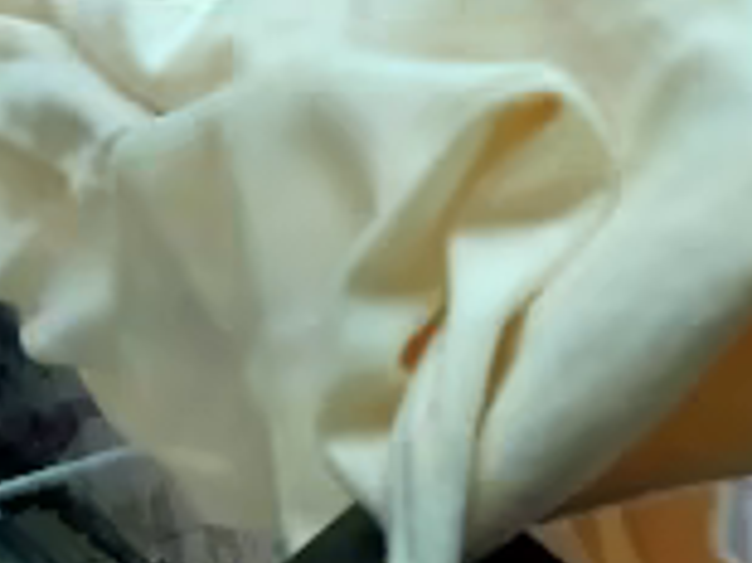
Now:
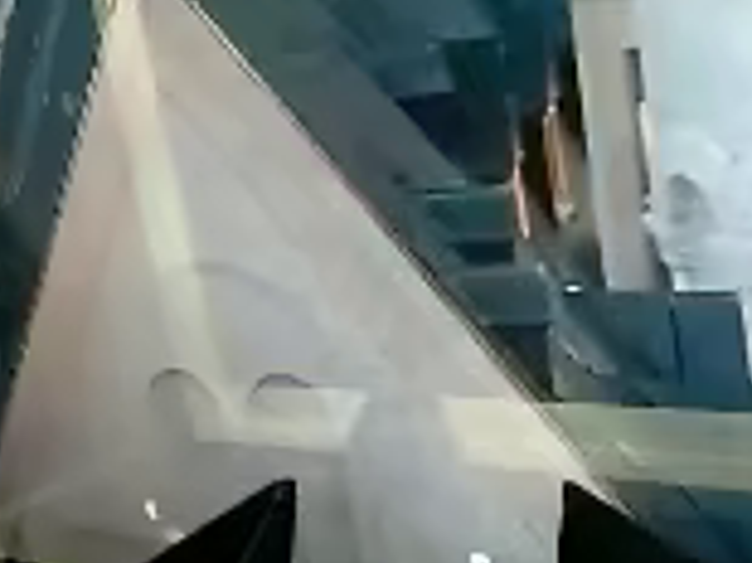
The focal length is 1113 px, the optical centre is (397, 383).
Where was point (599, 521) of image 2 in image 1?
on the gripper
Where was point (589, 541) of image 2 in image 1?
on the gripper
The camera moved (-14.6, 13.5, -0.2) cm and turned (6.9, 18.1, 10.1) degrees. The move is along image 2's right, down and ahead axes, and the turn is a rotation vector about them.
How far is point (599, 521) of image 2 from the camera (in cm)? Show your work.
Same point in image 1: it moves with the camera, so can't triangulate
Estimated depth ≈ 14.8 cm
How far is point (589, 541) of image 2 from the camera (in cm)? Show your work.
Same point in image 1: it moves with the camera, so can't triangulate
Estimated depth ≈ 14.4 cm
